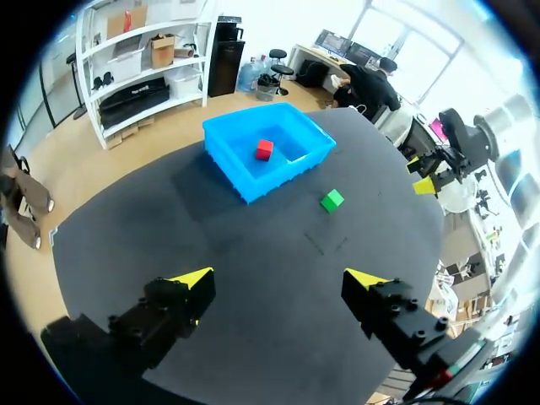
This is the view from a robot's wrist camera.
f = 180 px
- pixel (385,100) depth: 56 in
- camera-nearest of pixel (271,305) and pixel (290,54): Pixel (271,305)
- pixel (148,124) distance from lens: 47 in
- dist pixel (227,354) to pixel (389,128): 123 in
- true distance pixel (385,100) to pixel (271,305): 83 in
